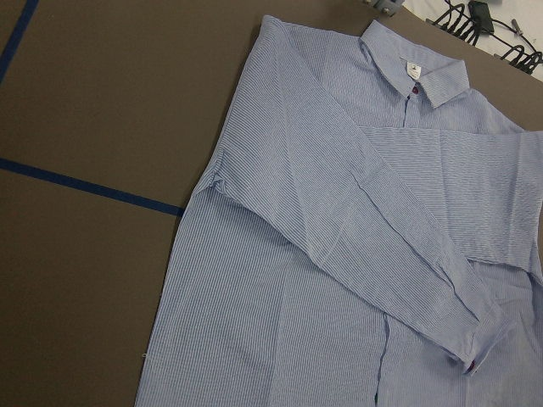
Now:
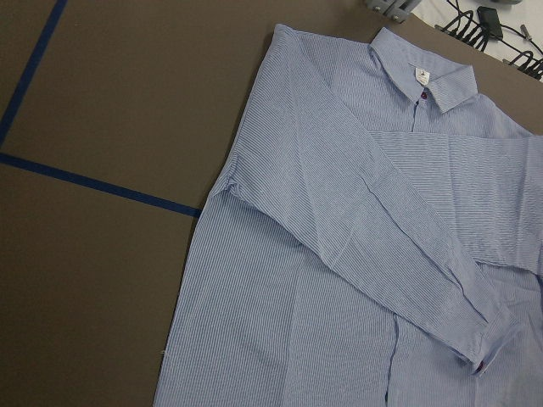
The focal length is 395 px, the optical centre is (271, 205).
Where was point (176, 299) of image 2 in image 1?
[159, 300]
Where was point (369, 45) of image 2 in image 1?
[360, 38]
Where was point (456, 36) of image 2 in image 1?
[447, 29]
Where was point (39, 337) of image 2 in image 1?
[13, 340]
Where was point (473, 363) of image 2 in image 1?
[464, 362]
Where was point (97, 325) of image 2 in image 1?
[75, 327]
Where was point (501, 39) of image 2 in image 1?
[492, 33]
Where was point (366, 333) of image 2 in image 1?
[355, 333]
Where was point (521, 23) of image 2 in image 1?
[512, 17]
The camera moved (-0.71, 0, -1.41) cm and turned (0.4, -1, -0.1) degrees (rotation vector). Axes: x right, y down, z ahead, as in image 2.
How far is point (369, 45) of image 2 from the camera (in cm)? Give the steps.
Same point in image 1: (360, 38)
Lens distortion: small
Without the rotation = (360, 38) rotated by (-0.4, 1, 0.1) degrees = (367, 41)
Shift in y = 41 − 45 = -4 px, too small to triangulate
Depth by eye ≈ 56.9 cm
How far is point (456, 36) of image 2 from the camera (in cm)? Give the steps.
Same point in image 1: (447, 29)
Lens distortion: small
Without the rotation = (447, 29) rotated by (-0.4, 1, 0.1) degrees = (455, 31)
Shift in y = 31 − 36 = -5 px, too small to triangulate
Depth by eye ≈ 75.0 cm
